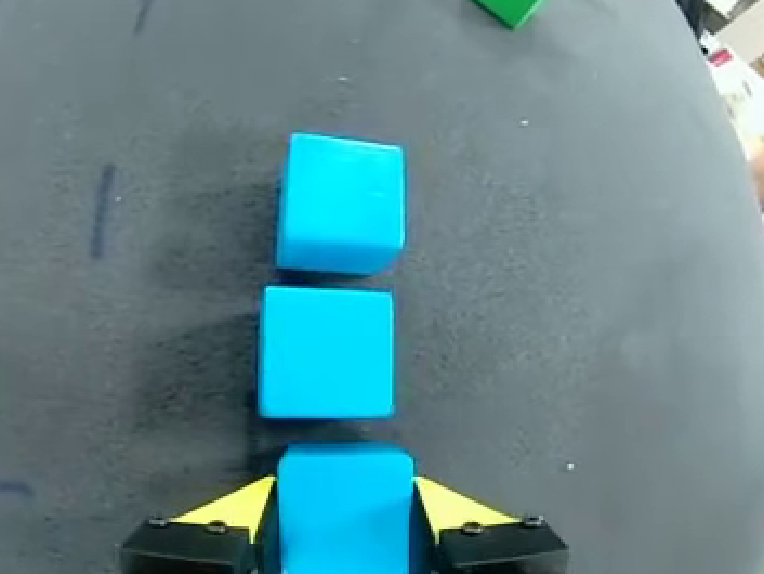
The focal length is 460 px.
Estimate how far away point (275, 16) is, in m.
0.152
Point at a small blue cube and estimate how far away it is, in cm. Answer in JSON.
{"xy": [345, 183], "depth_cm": 11.2}
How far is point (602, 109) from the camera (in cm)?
18.4
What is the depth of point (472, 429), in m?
0.139
